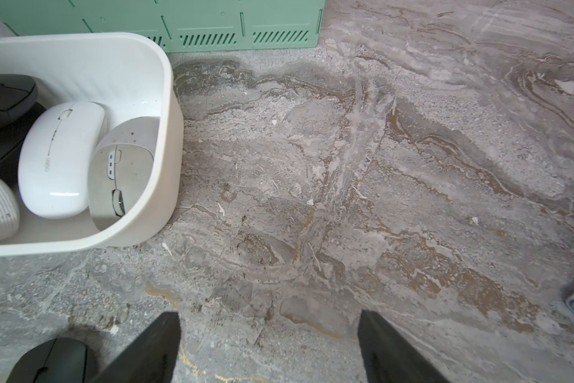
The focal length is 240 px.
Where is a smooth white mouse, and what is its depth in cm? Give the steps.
Pixel: (64, 135)
Opposite edges: (44, 217), (72, 102)
Apparent size = sqrt((72 - 44)^2 + (217 - 102)^2) = 118 px
True size: about 10.5 cm
Depth = focal length * true size / apparent size = 240 * 10.5 / 118 = 21.4 cm
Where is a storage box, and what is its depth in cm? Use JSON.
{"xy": [194, 16], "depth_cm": 24.0}
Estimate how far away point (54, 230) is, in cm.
21.1
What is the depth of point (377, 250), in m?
0.202
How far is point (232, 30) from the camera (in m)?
0.254
